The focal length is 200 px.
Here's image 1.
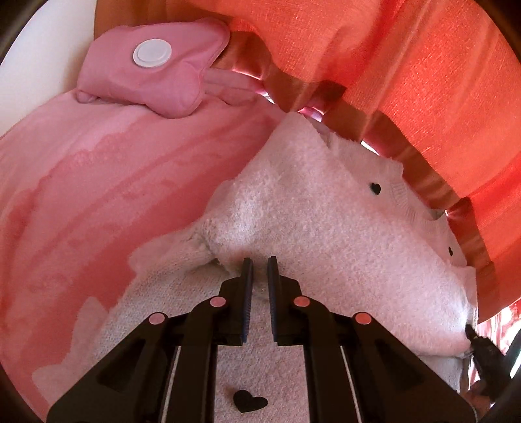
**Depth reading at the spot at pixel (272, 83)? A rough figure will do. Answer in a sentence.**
In camera coordinates, the spot at pixel (272, 83) has a depth of 24 centimetres.

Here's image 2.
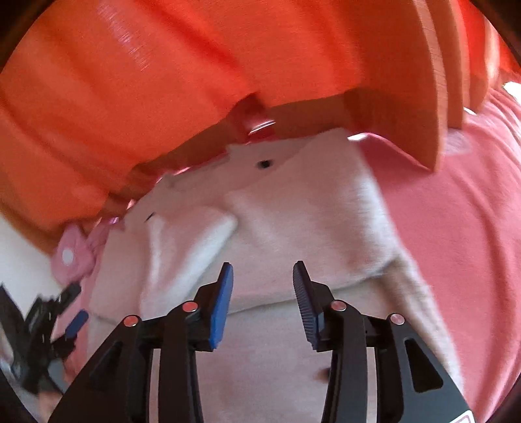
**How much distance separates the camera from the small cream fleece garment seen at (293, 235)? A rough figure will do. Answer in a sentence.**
Along the camera's viewing axis, the small cream fleece garment seen at (293, 235) is 22 centimetres out.

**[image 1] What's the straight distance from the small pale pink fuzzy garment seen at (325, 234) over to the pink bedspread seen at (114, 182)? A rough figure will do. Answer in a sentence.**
A string stretched from the small pale pink fuzzy garment seen at (325, 234) to the pink bedspread seen at (114, 182) would measure 18 centimetres.

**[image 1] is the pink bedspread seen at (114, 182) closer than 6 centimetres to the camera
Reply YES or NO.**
NO

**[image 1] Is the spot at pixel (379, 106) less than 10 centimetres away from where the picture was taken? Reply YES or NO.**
NO

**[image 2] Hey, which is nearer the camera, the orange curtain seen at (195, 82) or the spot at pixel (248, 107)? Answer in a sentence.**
Of the spot at pixel (248, 107) and the orange curtain seen at (195, 82), the one nearer the lens is the orange curtain seen at (195, 82).

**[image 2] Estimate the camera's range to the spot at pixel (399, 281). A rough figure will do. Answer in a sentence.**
In camera coordinates, the spot at pixel (399, 281) has a depth of 14 centimetres.

